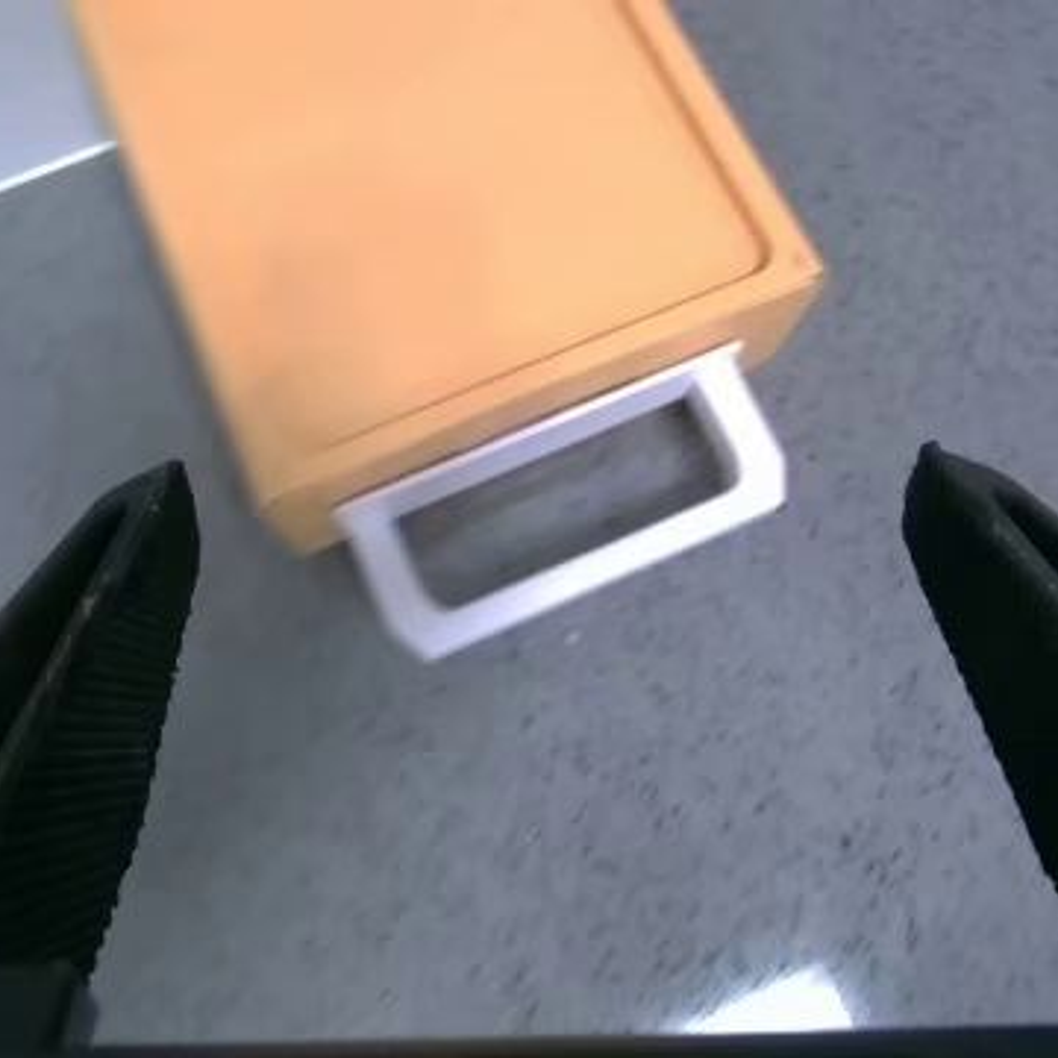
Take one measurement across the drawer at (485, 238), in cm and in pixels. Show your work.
Physical span ≈ 19.7 cm
Edge pixels: (195, 354), (744, 136)
Span in pixels = √((744 - 195)² + (354 - 136)²) = 591 px
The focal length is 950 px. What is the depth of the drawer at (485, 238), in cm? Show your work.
Distance from the camera = focal length × physical span / span in pixels = 950 × 19.7 / 591 = 31.7 cm
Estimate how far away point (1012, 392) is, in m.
0.374
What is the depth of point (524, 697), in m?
0.347
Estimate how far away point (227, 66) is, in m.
0.333
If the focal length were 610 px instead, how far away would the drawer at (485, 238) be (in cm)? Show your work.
Distance from the camera = focal length × physical span / span in pixels = 610 × 19.7 / 591 = 20.3 cm
